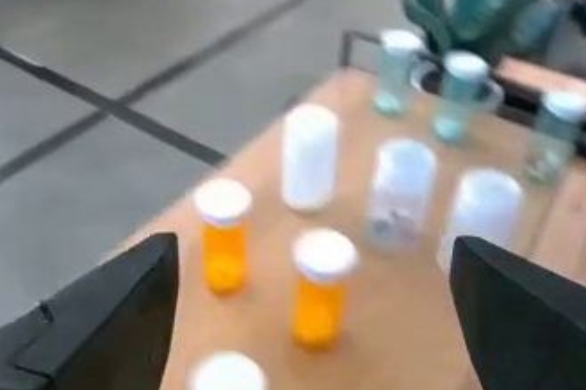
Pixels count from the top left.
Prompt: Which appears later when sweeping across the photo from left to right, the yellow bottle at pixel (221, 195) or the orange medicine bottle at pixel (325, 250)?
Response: The orange medicine bottle

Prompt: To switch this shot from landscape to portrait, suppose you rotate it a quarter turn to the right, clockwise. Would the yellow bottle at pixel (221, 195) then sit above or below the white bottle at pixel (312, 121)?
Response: Above

